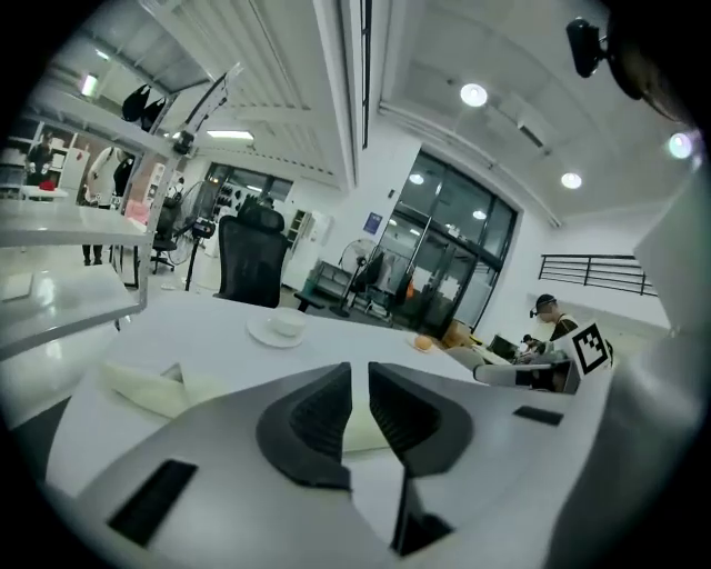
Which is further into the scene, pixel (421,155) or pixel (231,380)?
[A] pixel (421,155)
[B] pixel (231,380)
[A]
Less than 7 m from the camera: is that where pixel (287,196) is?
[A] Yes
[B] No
[A]
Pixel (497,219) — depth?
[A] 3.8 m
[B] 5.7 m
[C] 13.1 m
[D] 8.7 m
[A]
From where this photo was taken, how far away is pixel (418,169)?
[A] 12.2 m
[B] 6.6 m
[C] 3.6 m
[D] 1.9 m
[C]
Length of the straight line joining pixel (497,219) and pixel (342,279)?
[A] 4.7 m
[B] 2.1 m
[A]
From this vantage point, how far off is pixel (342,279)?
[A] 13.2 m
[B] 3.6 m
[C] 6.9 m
[B]
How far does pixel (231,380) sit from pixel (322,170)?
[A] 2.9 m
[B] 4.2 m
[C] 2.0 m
[B]
